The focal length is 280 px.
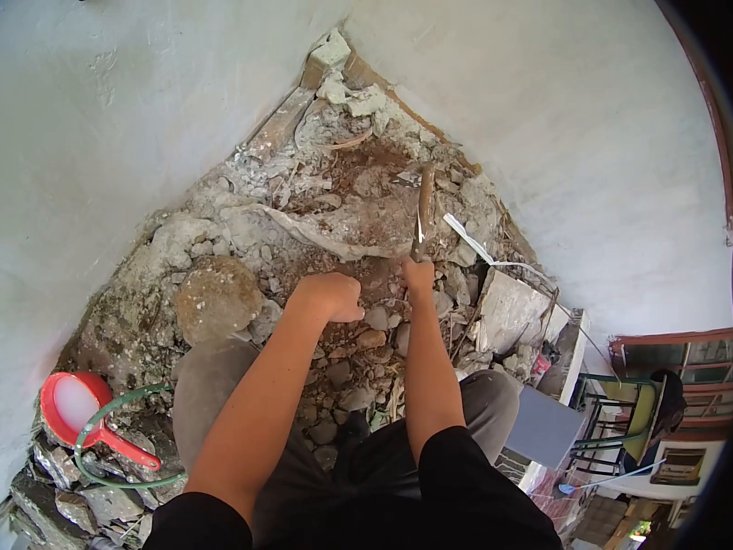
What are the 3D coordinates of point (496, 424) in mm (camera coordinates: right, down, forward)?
(223, 240, 379)

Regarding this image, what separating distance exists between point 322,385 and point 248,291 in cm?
31.4

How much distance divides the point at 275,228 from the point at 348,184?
0.812 feet

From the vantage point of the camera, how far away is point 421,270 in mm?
558

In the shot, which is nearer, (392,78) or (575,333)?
(392,78)

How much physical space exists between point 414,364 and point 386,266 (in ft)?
0.977

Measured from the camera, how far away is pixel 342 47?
54.5 cm

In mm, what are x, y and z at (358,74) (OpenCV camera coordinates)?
(0, -578, 663)

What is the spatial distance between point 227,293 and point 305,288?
237 mm

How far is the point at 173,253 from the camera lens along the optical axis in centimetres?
49.4

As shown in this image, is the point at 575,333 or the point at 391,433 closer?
the point at 391,433

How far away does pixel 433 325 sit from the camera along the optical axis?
0.471 m

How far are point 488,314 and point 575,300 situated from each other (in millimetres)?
577

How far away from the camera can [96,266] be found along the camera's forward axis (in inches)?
12.95

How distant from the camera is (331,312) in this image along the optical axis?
1.020ft

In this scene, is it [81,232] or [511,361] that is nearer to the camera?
[81,232]

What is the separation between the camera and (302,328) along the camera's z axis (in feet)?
0.943

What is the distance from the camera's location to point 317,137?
73.5cm

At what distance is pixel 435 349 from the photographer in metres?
0.436

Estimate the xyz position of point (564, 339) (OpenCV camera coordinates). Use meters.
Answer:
(0.854, 0.261, 0.954)

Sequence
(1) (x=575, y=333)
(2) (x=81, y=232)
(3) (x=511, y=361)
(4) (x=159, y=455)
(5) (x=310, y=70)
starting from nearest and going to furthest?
(2) (x=81, y=232)
(4) (x=159, y=455)
(5) (x=310, y=70)
(3) (x=511, y=361)
(1) (x=575, y=333)

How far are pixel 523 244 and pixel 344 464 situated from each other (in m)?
0.889

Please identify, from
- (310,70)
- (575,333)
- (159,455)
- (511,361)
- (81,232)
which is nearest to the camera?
(81,232)
